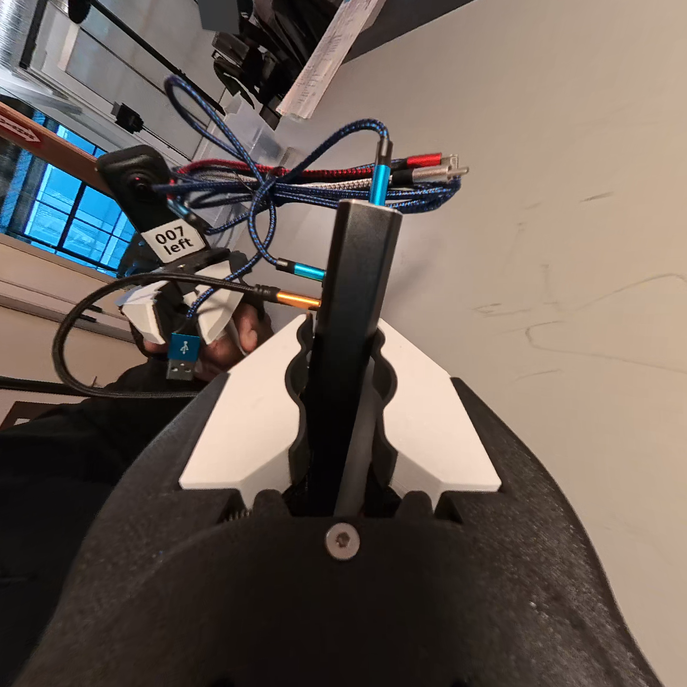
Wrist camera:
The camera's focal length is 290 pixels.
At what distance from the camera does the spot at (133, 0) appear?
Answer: about 4357 mm
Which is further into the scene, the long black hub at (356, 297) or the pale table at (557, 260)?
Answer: the pale table
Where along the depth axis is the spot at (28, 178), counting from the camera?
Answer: about 4384 mm
